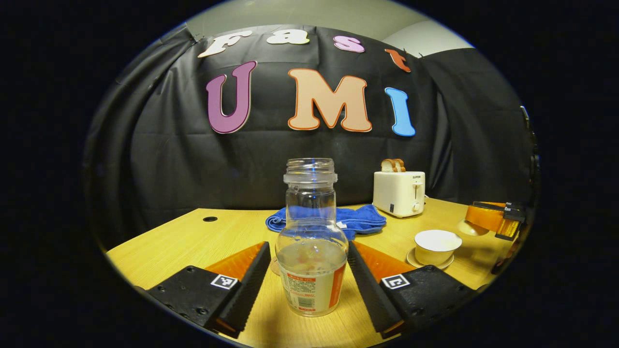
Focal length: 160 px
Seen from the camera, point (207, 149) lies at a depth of 509 mm.
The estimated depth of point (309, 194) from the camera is 103 mm.
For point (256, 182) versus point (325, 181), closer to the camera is point (325, 181).
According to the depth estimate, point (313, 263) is 94 mm from the camera.
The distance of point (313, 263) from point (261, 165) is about 504 mm.
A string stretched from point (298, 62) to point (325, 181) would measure 684 mm.
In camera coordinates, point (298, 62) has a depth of 486 mm.
